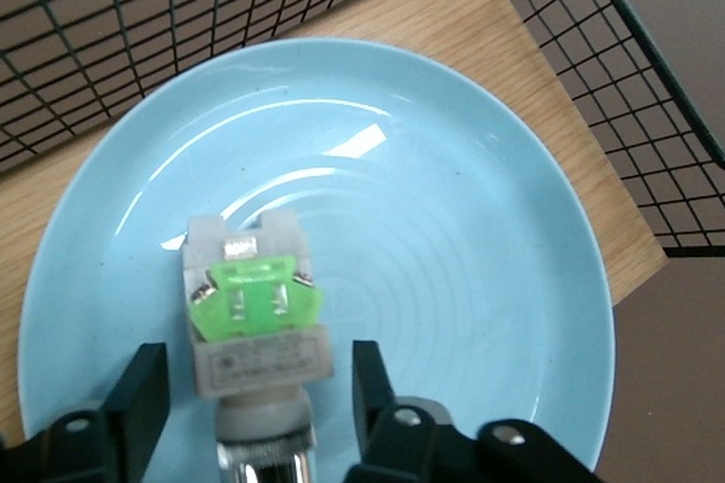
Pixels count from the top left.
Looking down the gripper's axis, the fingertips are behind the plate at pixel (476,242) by 3.8 centimetres.
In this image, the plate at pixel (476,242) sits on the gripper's right.
